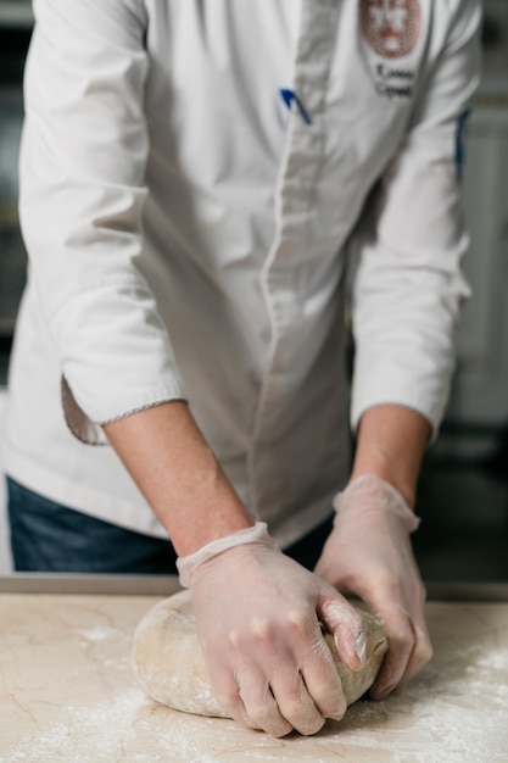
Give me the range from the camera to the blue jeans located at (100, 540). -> 65.0 inches
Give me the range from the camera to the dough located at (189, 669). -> 50.1 inches
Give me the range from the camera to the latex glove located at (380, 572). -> 54.5 inches
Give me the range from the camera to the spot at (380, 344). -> 64.7 inches
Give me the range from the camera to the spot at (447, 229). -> 66.4 inches
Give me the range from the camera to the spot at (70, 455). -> 65.3 inches
